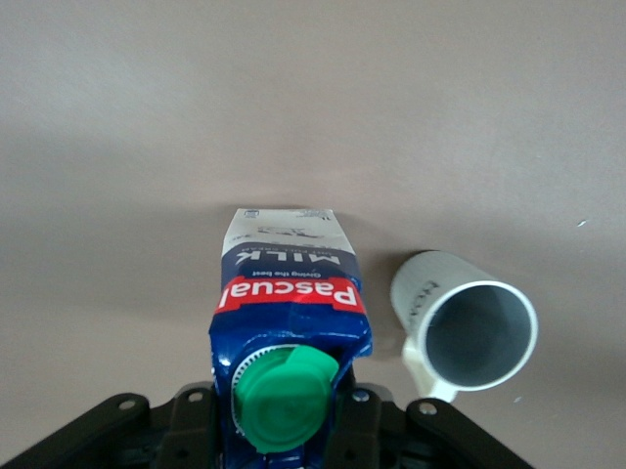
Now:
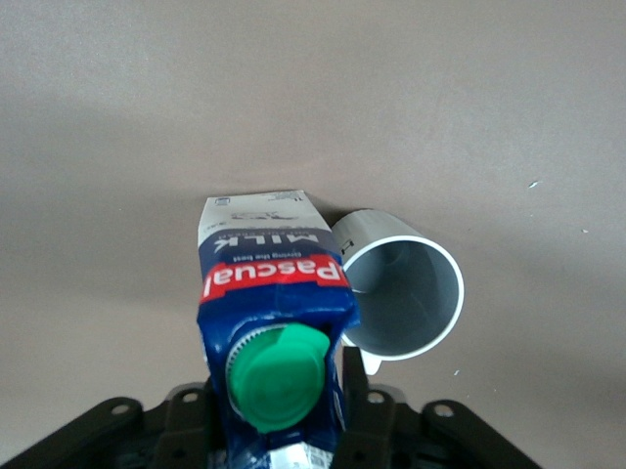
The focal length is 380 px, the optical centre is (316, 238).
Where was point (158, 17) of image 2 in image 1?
[250, 98]
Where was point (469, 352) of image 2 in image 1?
[528, 379]
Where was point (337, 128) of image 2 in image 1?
[404, 183]
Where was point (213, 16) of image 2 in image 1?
[296, 94]
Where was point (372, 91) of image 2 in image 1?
[434, 149]
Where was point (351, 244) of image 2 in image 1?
[434, 286]
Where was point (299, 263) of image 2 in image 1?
moved
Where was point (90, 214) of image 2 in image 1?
[186, 268]
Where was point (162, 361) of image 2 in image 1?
hidden
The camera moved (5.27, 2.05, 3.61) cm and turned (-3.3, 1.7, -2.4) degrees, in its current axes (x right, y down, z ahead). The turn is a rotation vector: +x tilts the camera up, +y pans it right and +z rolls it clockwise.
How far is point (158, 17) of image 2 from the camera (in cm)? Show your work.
Match in image 1: (250, 98)
Lens distortion: small
Without the rotation = (250, 98) rotated by (3.3, -1.7, 2.4) degrees = (243, 69)
Shift in x = 243 − 158 = 85 px
Pixels from centre = 243 − 316 = -73 px
Depth = (focal length × move right − pixels from centre × move ahead) / shift = (380 × 5.27 − (-73) × 3.61) / 85 = (2002.6 − (-263.53)) / 85 = 2266.13 / 85 = 26.7 cm
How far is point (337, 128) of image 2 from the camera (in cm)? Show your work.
Match in image 1: (404, 183)
Lens distortion: small
Without the rotation = (404, 183) rotated by (3.3, -1.7, 2.4) degrees = (396, 164)
Shift in x = 396 − 337 = 59 px
Pixels from centre = 396 − 316 = 80 px
Depth = (focal length × move right − pixels from centre × move ahead) / shift = (380 × 5.27 − 80 × 3.61) / 59 = (2002.6 − 288.8) / 59 = 1713.8 / 59 = 29.0 cm
